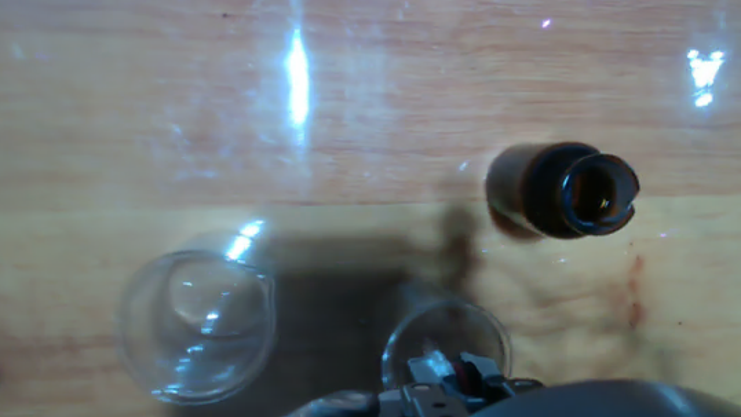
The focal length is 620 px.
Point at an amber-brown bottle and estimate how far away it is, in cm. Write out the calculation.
Position in the image: (561, 186)
Edge pixels: (562, 143), (562, 237)
Size in pixels = 237 − 143 = 94 px
True size ≈ 5.2 cm
Distance = focal length × true size / size in pixels = 620 × 5.2 / 94 = 34.3 cm
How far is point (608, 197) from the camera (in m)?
0.33
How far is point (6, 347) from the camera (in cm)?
40.4
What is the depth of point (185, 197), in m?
0.41
